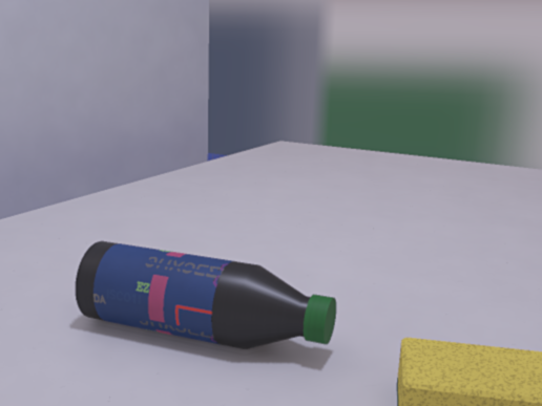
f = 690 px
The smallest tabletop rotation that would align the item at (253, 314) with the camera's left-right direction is 19°.
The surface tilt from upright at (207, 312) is 7°.
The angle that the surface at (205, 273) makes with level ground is 30°.
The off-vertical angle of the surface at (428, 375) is 90°.
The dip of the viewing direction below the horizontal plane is 14°.
